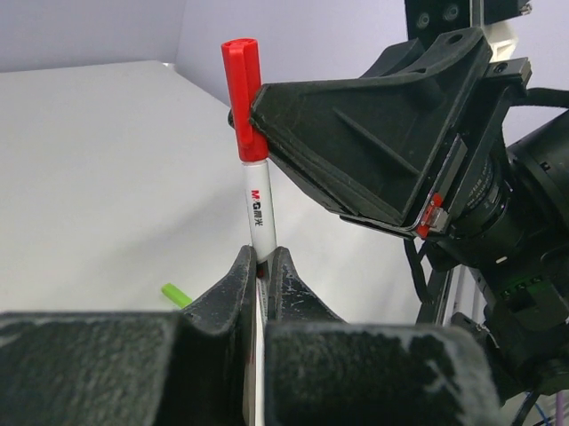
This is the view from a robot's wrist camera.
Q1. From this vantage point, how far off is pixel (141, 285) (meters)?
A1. 0.350 meters or so.

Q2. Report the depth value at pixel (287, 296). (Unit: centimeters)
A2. Around 9.4 centimeters.

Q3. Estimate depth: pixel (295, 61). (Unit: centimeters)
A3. Approximately 65.1 centimeters.

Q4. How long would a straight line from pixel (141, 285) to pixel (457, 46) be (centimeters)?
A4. I'd say 32.9 centimeters.

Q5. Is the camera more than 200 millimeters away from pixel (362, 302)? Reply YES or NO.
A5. YES

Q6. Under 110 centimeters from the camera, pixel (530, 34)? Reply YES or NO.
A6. YES

